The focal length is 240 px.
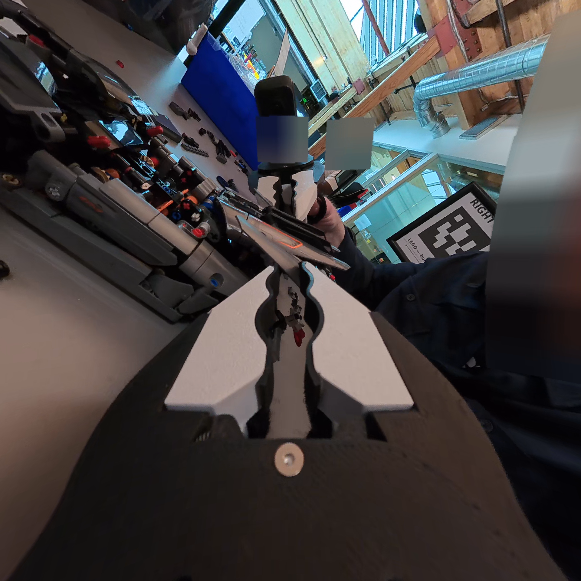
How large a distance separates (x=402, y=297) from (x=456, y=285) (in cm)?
8.3

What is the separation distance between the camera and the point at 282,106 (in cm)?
28.1

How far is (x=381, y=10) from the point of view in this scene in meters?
4.225

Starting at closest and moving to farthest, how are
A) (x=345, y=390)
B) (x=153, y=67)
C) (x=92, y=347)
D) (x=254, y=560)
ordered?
(x=254, y=560) → (x=345, y=390) → (x=92, y=347) → (x=153, y=67)

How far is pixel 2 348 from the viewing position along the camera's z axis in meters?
0.093

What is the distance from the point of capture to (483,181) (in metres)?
3.742

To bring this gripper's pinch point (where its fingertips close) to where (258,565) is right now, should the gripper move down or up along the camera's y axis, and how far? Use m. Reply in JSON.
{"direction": "down", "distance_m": 0.058}

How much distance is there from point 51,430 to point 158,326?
0.068 meters

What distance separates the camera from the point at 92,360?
114mm

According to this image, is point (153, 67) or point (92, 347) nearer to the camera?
point (92, 347)

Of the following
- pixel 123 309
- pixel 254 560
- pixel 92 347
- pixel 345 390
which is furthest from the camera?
pixel 123 309

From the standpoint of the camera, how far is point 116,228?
0.124m

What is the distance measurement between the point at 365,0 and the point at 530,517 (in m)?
7.071

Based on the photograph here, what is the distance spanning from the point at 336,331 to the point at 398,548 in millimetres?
54

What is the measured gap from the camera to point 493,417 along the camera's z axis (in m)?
0.272

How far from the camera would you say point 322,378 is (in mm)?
69

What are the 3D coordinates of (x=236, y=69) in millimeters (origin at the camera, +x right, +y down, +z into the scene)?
(-108, -438, 483)

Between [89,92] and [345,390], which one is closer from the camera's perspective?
[345,390]

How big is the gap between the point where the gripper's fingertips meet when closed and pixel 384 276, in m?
0.409

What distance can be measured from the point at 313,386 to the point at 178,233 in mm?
109

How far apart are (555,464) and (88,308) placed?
39.3 cm

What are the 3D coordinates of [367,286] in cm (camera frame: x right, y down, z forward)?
(16.3, -0.8, 51.3)

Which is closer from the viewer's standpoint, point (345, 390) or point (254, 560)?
point (254, 560)

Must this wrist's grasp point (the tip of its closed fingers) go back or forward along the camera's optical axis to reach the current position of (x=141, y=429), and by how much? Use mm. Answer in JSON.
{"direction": "back", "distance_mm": 94}

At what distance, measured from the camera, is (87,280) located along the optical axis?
0.435ft

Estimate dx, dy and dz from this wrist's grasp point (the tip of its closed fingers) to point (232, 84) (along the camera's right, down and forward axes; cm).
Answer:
(-11.8, -40.6, 34.6)

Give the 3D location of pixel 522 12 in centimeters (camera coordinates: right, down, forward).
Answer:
(243.1, -291.6, 255.5)
